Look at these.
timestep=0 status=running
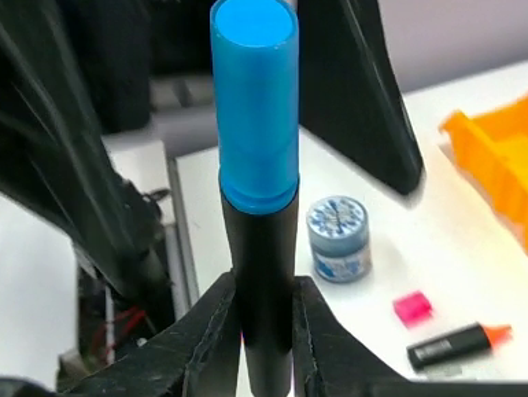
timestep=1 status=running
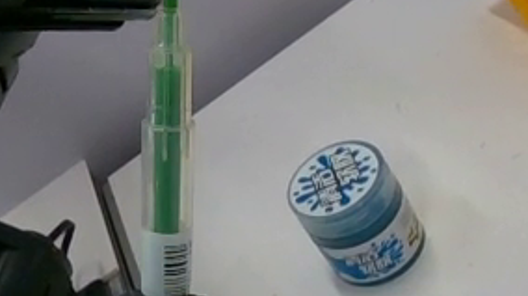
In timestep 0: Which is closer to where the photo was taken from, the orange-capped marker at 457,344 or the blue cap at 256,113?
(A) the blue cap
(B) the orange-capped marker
(A) the blue cap
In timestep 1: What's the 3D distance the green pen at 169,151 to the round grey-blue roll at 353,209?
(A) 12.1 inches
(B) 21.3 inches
(A) 12.1 inches
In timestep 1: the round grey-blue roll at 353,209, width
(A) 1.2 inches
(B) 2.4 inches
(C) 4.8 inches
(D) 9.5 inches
(B) 2.4 inches
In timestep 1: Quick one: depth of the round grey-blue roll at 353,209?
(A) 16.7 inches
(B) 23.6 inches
(A) 16.7 inches
